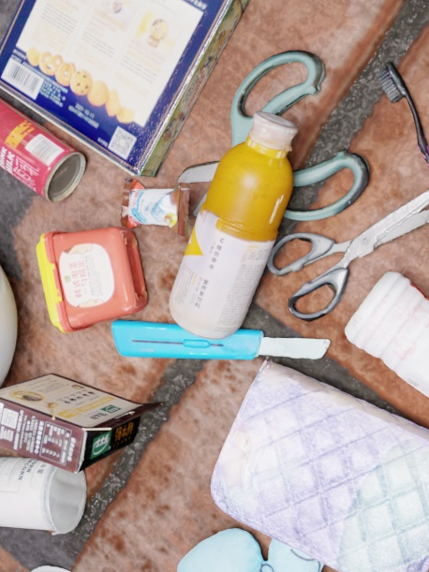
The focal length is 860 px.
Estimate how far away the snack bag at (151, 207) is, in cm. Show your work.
Edges: (121, 202), (189, 212)
Real size ≈ 6.0 cm
Size in the image = √((189 - 121)² + (212 - 202)²) = 69 px
Distance = focal length × real size / size in the image = 860 × 6.0 / 69 = 74.8 cm
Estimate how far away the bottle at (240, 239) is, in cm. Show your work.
Edges: (275, 114), (198, 337)
Real size ≈ 19.5 cm
Size in the image = √((275 - 198)² + (337 - 114)²) = 236 px
Distance = focal length × real size / size in the image = 860 × 19.5 / 236 = 71.1 cm
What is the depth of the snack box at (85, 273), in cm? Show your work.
Edges: (59, 231), (79, 330)
Real size ≈ 9.0 cm
Size in the image = √((79 - 59)² + (330 - 231)²) = 101 px
Distance = focal length × real size / size in the image = 860 × 9.0 / 101 = 76.6 cm
